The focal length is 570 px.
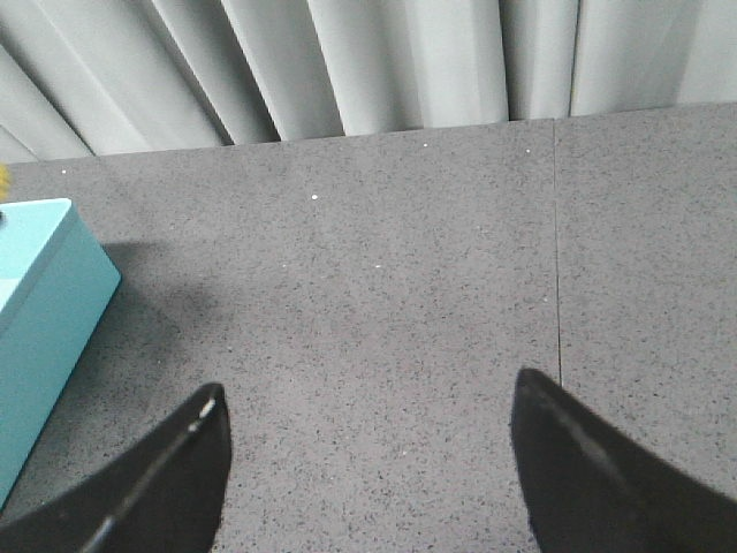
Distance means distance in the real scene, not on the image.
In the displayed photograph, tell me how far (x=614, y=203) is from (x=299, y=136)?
14.57 inches

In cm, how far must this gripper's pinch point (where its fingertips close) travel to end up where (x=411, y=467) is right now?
29.0

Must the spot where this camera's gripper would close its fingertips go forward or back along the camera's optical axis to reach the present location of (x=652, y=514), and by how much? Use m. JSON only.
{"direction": "back", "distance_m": 0.051}

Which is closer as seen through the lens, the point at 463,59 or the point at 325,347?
the point at 325,347

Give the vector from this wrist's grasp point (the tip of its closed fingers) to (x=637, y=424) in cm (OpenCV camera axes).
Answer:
(17.2, 7.2, 25.2)

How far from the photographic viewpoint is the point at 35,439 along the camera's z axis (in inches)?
18.39

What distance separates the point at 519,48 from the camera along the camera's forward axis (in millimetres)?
555

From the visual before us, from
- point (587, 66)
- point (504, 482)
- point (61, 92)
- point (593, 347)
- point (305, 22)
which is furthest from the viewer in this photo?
point (61, 92)

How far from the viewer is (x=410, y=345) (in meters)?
0.448

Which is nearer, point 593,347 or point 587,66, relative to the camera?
point 593,347

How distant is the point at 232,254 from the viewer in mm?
566

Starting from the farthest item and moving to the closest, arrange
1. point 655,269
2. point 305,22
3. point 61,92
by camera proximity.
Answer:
point 61,92
point 305,22
point 655,269

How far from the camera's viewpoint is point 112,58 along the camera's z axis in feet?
2.046

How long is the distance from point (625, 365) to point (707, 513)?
0.362m

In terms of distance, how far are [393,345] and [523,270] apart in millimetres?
125

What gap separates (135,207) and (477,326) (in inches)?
16.79

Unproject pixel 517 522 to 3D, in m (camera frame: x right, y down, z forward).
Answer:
(0.093, 0.157, 0.347)

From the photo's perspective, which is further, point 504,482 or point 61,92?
point 61,92

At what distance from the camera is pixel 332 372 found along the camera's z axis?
1.472 feet

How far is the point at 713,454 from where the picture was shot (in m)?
0.346

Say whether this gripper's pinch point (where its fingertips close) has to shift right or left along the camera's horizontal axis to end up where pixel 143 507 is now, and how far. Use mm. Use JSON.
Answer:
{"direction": "left", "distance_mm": 32}

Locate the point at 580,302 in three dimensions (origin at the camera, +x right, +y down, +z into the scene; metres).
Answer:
(0.166, 0.030, 0.437)

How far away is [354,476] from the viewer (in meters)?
0.391

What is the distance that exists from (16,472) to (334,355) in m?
0.264

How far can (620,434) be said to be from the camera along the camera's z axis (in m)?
0.087

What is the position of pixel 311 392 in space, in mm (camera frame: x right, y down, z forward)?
(-42, 100, 442)

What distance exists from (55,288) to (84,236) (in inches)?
2.25
